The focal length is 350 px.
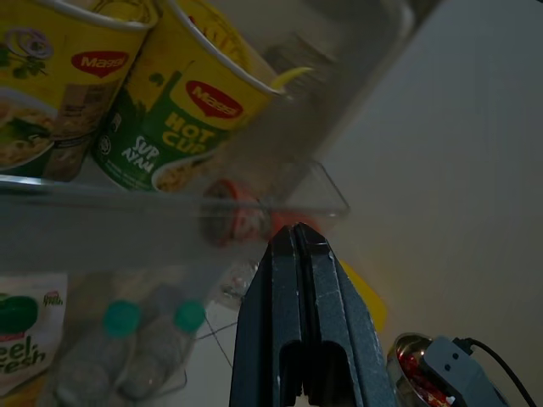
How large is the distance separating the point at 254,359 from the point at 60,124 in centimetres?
12.7

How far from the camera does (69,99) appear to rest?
12.5 cm

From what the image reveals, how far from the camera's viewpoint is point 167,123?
0.151 m

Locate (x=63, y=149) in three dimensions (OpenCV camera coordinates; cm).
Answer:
(-8.9, -2.3, 14.5)

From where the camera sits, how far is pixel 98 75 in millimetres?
124

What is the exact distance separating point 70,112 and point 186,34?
0.173 feet

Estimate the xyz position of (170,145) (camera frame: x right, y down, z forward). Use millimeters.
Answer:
(-48, -27, 159)

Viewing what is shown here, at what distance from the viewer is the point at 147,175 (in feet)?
0.566

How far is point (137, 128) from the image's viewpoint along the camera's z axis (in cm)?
15.4

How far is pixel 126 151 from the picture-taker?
0.537 ft

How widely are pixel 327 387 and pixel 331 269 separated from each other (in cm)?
2.4

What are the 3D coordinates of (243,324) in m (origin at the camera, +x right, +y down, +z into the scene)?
(-0.006, 0.025, 0.071)

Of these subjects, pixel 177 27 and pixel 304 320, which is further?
pixel 177 27

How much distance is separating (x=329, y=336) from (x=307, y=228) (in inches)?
1.36

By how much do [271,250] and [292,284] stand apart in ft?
0.043

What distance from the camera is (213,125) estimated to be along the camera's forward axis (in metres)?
0.156

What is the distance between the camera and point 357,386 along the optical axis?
0.196 ft

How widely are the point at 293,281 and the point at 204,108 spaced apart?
99mm

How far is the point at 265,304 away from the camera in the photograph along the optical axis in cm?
7.3

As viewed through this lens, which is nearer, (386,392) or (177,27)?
(386,392)
